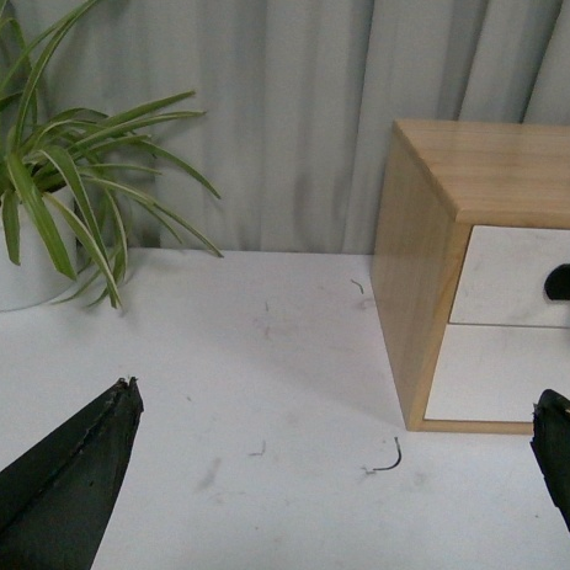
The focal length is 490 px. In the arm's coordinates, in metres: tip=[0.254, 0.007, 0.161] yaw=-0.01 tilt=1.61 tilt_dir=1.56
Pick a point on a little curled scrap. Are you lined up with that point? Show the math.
Little curled scrap: at (399, 456)
Where the gripper would land if lowered vertically: below the picture
Error right in the picture: about 0.095 m
Error up in the picture: about 0.213 m
Picture right, in the arm's axes = (cos(yaw), sin(yaw)) = (cos(-0.01), sin(-0.01)) = (1.000, -0.010)
Picture up, in the arm's axes = (-sin(yaw), cos(yaw)) = (0.010, 1.000)
Move = error right * picture right + error up * picture up = 0.095 * (1.000, -0.010) + 0.213 * (0.010, 1.000) = (0.097, 0.212) m
New position = tip + move = (0.254, 0.007) + (0.097, 0.212) = (0.351, 0.219) m
Length of the move = sqrt(0.097^2 + 0.212^2) = 0.233 m
Lined up (within 0.02 m)? 0.233 >= 0.02, so no
